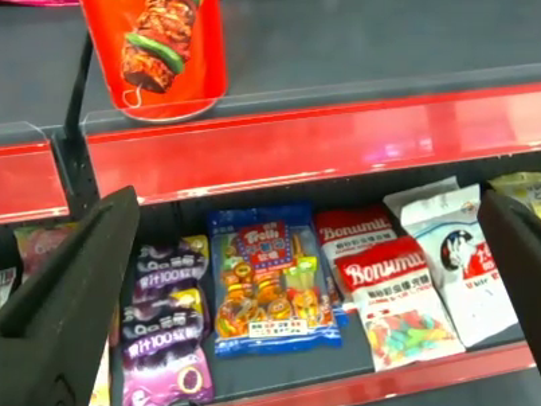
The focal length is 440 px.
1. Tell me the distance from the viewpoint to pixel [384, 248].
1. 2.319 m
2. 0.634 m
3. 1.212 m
2.
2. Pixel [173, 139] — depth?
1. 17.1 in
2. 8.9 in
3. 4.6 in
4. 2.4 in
2.
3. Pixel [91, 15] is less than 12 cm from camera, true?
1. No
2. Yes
1.
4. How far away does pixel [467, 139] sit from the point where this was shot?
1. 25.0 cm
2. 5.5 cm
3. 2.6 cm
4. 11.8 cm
1.
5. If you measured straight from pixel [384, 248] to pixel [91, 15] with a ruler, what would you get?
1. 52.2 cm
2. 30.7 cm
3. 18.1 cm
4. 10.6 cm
1.
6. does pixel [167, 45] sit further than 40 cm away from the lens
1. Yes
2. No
2.
